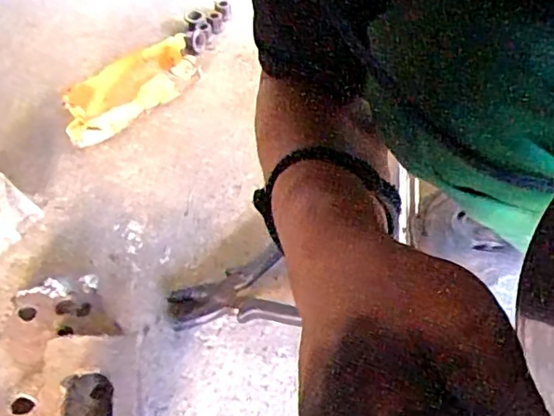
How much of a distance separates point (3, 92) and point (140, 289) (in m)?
0.324

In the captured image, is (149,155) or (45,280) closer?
(45,280)

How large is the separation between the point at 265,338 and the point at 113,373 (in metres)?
0.134

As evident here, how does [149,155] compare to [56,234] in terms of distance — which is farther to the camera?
[149,155]

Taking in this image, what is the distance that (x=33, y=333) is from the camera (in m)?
0.473

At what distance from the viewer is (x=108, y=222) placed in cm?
56.8

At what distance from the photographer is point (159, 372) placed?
47.0 cm

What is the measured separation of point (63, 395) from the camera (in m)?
0.435

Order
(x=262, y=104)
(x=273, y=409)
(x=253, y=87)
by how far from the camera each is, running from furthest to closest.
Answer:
1. (x=253, y=87)
2. (x=273, y=409)
3. (x=262, y=104)

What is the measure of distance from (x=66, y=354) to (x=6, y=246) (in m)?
0.149

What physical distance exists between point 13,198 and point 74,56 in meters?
0.249

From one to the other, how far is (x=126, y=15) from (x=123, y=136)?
0.794 ft

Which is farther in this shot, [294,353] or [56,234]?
[56,234]

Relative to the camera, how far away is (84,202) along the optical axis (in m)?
0.583

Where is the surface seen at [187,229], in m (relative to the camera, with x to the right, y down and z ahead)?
(-0.091, 0.022, 0.570)

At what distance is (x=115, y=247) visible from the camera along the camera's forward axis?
0.548 m

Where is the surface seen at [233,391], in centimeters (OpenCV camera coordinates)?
(-3.7, 15.5, 47.3)

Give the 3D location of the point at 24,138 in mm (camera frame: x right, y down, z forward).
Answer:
(-290, -80, 642)

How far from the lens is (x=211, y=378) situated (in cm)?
48.1

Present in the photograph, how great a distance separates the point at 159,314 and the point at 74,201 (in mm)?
165

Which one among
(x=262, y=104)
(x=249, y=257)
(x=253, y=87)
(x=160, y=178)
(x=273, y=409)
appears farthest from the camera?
(x=253, y=87)

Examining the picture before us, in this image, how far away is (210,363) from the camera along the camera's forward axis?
1.603ft

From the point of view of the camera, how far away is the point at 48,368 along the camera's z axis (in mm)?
448
